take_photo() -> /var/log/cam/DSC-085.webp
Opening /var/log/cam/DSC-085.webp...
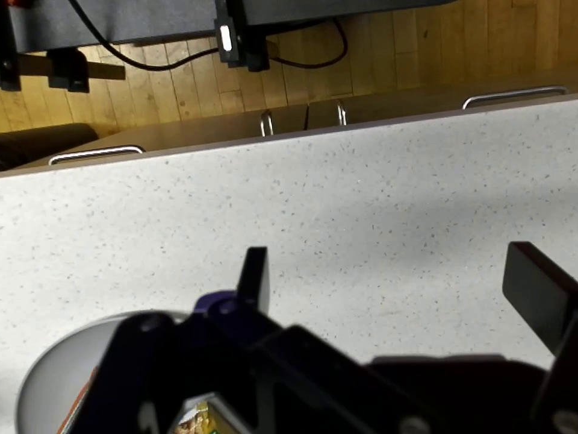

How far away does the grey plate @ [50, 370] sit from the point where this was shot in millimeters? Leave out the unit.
403
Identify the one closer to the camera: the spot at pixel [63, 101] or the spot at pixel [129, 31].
spot at pixel [129, 31]
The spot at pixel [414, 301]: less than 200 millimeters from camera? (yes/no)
no
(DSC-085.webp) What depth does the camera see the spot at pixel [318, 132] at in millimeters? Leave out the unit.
343
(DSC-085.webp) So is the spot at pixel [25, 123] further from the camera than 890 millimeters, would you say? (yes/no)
yes
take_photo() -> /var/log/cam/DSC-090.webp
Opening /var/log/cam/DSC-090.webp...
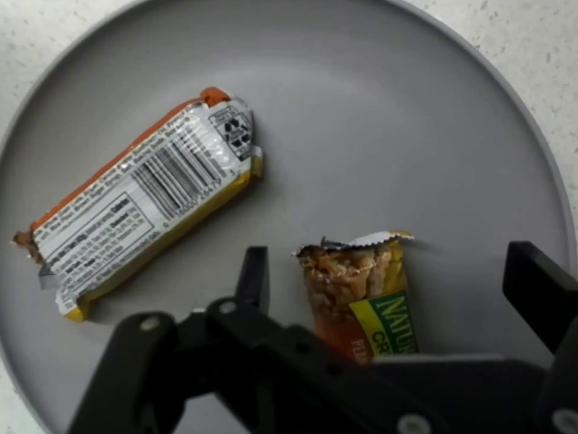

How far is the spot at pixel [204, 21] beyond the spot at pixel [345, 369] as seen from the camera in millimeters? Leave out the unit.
105
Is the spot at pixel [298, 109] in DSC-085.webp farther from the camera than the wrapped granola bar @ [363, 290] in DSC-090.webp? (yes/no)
yes
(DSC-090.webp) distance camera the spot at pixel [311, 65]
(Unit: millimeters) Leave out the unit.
192
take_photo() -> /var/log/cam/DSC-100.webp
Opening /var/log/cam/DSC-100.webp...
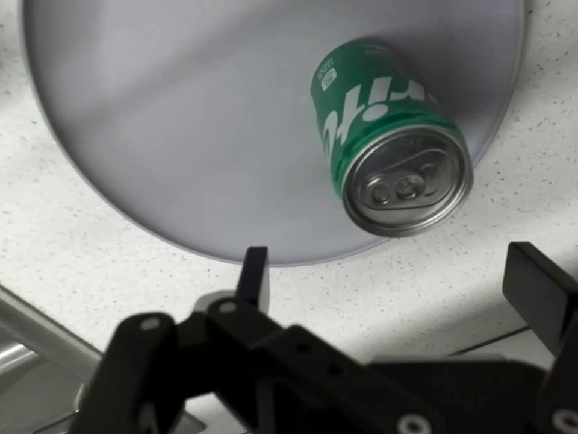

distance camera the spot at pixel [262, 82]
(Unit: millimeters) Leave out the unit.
254
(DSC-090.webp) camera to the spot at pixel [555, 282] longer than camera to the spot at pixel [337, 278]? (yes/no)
no
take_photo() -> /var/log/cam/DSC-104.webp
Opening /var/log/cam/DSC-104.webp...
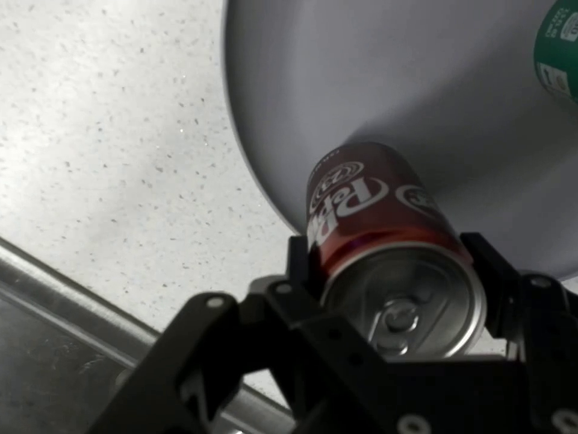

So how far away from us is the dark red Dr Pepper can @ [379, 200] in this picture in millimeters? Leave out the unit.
154
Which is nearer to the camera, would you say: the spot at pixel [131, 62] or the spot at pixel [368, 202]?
spot at pixel [368, 202]
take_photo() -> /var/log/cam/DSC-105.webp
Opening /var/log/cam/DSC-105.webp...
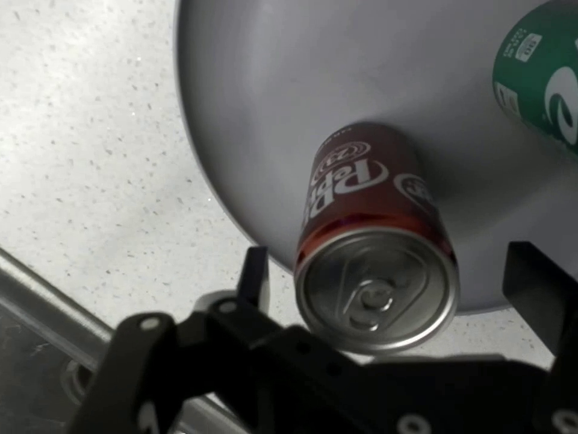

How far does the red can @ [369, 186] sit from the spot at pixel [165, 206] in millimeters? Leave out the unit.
148
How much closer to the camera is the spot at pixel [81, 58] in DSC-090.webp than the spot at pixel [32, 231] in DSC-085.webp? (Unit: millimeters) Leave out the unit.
179
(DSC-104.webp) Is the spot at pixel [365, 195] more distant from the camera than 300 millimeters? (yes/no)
no
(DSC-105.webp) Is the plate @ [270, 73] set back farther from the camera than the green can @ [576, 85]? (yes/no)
yes
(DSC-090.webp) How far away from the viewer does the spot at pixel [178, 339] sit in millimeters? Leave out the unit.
112
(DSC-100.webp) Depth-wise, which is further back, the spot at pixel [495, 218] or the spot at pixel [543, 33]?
spot at pixel [495, 218]
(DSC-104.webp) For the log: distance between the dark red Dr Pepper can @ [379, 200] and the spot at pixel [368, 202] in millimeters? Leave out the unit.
4
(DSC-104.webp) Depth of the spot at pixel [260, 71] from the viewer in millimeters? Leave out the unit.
216
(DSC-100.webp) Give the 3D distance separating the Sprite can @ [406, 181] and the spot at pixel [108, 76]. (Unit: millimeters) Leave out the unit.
175
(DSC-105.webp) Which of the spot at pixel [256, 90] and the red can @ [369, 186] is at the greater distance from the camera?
spot at pixel [256, 90]
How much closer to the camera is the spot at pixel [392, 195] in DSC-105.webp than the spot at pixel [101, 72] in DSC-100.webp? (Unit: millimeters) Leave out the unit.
97
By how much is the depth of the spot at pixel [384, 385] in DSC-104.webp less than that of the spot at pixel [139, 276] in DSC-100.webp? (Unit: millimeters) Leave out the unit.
269
